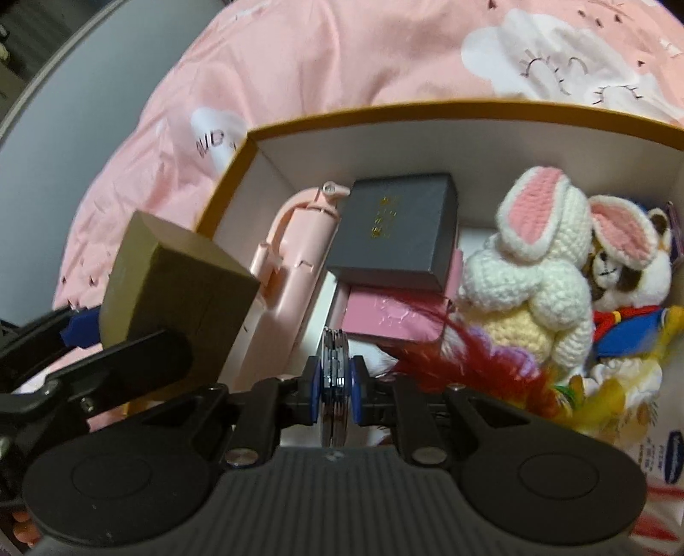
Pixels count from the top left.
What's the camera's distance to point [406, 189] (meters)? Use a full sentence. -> The distance from the camera to point [406, 189] is 0.198m.
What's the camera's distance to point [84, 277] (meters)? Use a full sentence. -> The distance from the camera to point [84, 277] is 0.398m.
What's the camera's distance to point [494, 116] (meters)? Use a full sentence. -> The distance from the camera to point [494, 116] is 0.135m.
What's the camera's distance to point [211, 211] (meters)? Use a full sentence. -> The distance from the camera to point [211, 211] is 0.192m.
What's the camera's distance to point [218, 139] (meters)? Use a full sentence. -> The distance from the camera to point [218, 139] is 0.256m.
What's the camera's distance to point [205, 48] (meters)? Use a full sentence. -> The distance from the camera to point [205, 48] is 0.510m.
